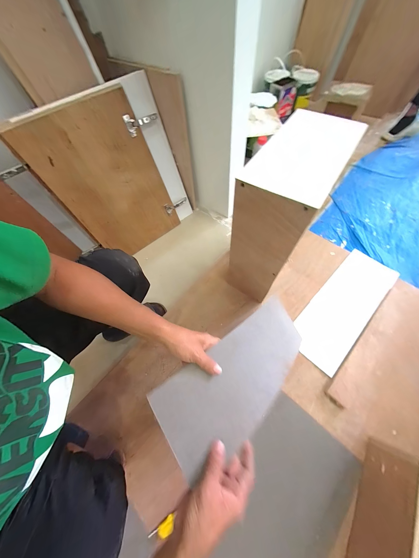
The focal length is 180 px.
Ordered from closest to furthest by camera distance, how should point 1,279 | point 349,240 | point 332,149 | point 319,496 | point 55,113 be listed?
1. point 1,279
2. point 332,149
3. point 319,496
4. point 55,113
5. point 349,240

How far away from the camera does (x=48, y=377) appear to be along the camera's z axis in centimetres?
24.4

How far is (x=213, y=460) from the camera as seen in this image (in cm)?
27.8

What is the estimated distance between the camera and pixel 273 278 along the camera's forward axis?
1.614ft

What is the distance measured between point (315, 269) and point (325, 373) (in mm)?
371

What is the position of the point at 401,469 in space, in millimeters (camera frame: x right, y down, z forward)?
(411, 408, 390)

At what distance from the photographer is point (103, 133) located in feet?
2.045

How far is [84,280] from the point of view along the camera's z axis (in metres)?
0.306

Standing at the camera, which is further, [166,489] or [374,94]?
[374,94]

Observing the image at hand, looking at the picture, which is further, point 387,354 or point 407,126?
point 407,126

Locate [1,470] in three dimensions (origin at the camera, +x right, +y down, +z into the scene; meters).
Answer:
(-0.203, 0.187, 0.178)

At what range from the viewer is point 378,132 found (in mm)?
1153

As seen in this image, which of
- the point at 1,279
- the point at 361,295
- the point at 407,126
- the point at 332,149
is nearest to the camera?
the point at 1,279

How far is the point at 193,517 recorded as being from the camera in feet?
0.770

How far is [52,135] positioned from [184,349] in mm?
722

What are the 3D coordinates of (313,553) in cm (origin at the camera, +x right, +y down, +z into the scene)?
(23.7, 62.5, 41.4)

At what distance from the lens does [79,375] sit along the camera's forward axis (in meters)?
0.702

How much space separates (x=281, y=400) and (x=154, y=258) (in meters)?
0.773

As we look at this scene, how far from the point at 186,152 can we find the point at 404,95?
4.672ft

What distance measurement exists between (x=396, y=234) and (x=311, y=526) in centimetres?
110.1

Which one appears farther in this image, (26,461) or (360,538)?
(360,538)

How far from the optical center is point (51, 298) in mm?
291

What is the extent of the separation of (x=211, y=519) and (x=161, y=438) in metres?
0.345
